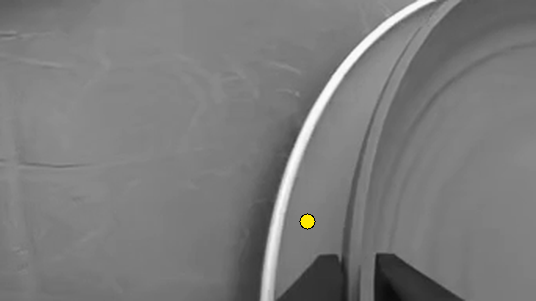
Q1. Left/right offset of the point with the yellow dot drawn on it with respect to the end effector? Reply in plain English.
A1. The arm's lateral step to align the jaws with the point with the yellow dot drawn on it is 0.010 meters to the left.

